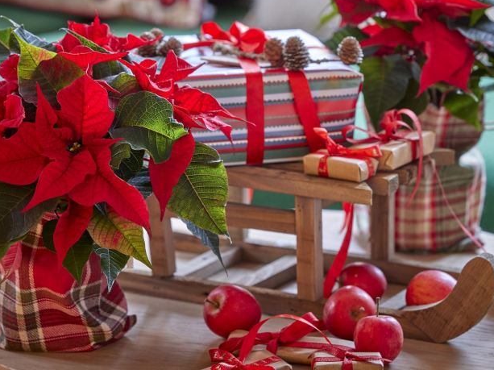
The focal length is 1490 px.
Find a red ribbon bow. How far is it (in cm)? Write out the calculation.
Location: (277, 336)
Endpoints: (220, 349), (321, 324)
Span in pixels = sqrt((321 - 220)^2 + (349 - 324)^2) = 104 px
True span ≈ 12.3 cm
Distance from the camera = focal length * true span / span in pixels = 1490 * 12.3 / 104 = 176.2 cm
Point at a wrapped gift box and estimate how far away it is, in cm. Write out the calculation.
Location: (276, 101)
Endpoints: (180, 83), (357, 96)
Span in pixels = sqrt((357 - 180)^2 + (96 - 83)^2) = 177 px
True span ≈ 22.2 cm
Distance from the camera = focal length * true span / span in pixels = 1490 * 22.2 / 177 = 186.9 cm
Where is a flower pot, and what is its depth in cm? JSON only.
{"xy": [50, 301], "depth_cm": 173.3}
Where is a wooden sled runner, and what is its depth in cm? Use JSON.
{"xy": [309, 257], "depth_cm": 183.5}
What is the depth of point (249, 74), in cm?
183.6
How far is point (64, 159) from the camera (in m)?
1.59
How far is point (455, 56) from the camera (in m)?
1.89
